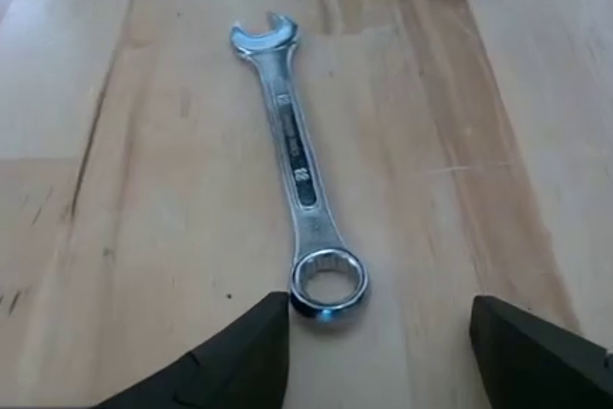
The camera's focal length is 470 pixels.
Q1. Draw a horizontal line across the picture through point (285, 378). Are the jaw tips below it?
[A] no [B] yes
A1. [A]

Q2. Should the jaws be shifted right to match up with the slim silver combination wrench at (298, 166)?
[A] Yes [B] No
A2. [B]

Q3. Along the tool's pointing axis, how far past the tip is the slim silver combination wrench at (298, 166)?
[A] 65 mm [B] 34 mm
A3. [B]

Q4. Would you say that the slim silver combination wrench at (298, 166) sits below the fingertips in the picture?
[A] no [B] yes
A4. [A]

